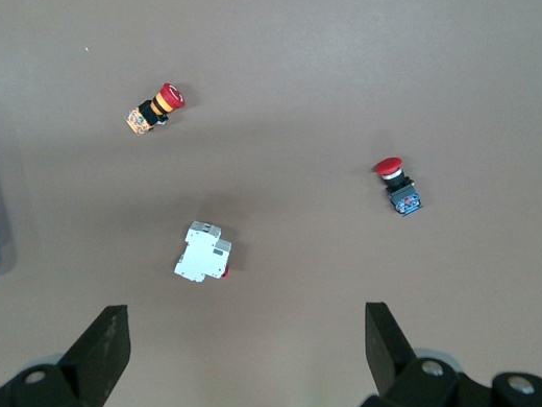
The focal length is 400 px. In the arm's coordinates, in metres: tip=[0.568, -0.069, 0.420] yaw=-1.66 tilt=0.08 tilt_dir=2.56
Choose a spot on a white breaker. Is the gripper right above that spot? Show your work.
White breaker: at (204, 259)
Where the gripper would land: (274, 150)
Error right in the image ≈ -0.101 m
Error up in the image ≈ -0.153 m
Image right, in the arm's axes = (cos(yaw), sin(yaw)) = (cos(-1.66), sin(-1.66)) = (-0.089, -0.996)
Image up, in the arm's axes = (-sin(yaw), cos(yaw)) = (0.996, -0.089)
Move = error right × image right + error up × image up = -0.101 × (-0.089, -0.996) + (-0.153) × (0.996, -0.089) = (-0.143, 0.114) m
Goal = tip + move = (0.568, -0.069) + (-0.143, 0.114) = (0.425, 0.045) m
Length of the move = √((-0.143)² + 0.114²) = 0.183 m
Lined up (within 0.02 m)? 0.183 ≥ 0.02, so no
